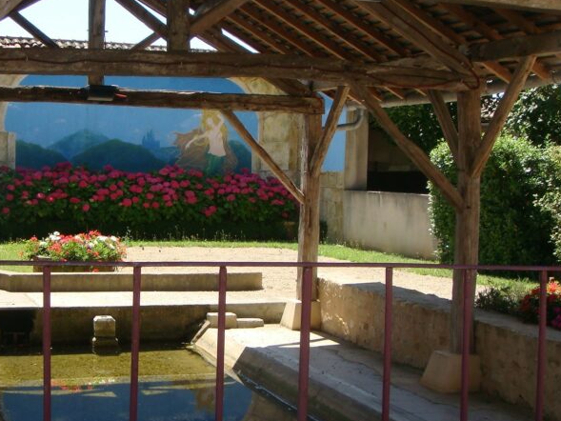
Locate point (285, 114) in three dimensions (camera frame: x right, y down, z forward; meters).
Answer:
(0.09, -1.99, 19.04)

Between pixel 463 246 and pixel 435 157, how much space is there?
6.53m

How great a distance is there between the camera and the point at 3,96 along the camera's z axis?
929 cm

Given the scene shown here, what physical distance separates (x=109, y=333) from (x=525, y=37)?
5.57 m

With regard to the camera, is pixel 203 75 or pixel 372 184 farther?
pixel 372 184

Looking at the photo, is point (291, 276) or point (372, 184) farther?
point (372, 184)

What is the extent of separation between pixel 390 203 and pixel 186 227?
12.8 ft

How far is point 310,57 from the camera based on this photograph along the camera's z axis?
7.56m

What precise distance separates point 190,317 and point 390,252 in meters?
5.86

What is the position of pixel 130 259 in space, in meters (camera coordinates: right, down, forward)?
(-2.21, 0.72, 13.29)

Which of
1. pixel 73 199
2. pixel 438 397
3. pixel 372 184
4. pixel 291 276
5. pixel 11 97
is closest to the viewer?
pixel 438 397

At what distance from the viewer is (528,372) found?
23.1 feet

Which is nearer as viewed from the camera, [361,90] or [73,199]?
[361,90]

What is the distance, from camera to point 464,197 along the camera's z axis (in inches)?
299

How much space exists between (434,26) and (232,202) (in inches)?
409

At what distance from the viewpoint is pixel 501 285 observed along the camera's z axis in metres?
9.83

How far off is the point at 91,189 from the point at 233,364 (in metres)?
8.24

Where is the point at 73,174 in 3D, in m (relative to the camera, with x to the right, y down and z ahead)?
(-3.90, -0.68, 17.06)

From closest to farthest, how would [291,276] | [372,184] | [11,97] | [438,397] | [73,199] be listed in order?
1. [438,397]
2. [11,97]
3. [291,276]
4. [73,199]
5. [372,184]

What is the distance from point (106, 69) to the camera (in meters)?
7.03

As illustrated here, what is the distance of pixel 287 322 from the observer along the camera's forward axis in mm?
10578

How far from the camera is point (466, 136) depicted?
7.61m

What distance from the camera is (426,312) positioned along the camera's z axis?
8360 mm
